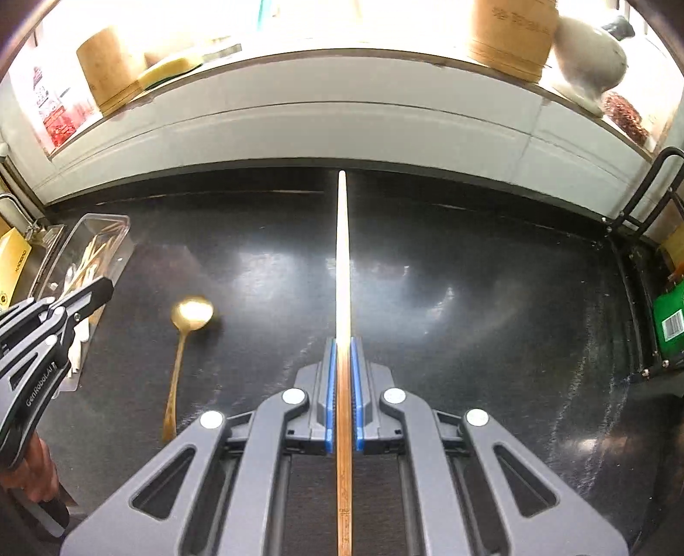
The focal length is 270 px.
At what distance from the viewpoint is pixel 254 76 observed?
200 mm

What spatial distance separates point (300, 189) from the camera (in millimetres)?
314

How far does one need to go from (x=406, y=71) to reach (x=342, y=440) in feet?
0.901

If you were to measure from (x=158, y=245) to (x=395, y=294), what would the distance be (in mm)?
305

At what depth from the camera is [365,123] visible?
0.789ft

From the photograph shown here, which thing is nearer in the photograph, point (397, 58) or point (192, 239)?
point (397, 58)

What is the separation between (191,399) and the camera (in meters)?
0.195

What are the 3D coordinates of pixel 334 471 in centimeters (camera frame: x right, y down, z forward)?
(-0.6, 14.9, 16.5)

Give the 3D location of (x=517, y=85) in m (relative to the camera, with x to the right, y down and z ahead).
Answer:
(0.164, -0.183, 0.157)

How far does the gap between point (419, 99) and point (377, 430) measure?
0.264 meters

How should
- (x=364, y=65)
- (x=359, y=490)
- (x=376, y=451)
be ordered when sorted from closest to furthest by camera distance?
(x=376, y=451) → (x=359, y=490) → (x=364, y=65)

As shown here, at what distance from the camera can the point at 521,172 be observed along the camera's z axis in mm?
240

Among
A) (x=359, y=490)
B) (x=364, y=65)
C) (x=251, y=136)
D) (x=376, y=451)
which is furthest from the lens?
(x=251, y=136)

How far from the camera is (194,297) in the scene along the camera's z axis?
0.249m

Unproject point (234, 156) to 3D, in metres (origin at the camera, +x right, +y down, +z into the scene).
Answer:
(-0.139, -0.157, 0.297)

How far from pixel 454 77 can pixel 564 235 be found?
260 mm

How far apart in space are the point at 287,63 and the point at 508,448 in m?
0.301

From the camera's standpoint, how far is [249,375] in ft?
0.682

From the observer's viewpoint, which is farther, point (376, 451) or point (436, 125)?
point (436, 125)

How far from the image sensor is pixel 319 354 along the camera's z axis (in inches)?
8.50

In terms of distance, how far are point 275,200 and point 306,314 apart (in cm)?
15.8

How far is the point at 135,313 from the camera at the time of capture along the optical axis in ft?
0.793

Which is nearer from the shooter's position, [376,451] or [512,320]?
[376,451]
